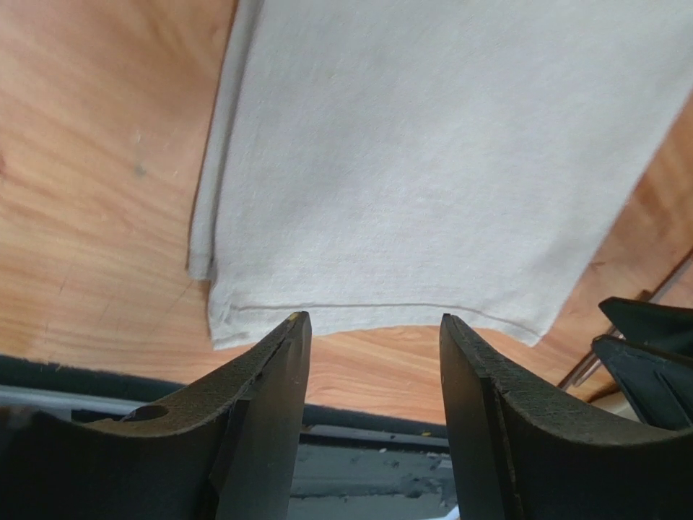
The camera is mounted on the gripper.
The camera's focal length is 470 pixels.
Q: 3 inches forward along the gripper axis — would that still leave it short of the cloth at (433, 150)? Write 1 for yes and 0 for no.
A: 1
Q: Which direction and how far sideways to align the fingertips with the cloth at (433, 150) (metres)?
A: Around 0.029 metres right.
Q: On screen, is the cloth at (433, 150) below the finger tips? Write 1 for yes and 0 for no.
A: 0.
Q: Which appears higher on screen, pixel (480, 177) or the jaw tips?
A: In the photo, pixel (480, 177) appears higher than the jaw tips.
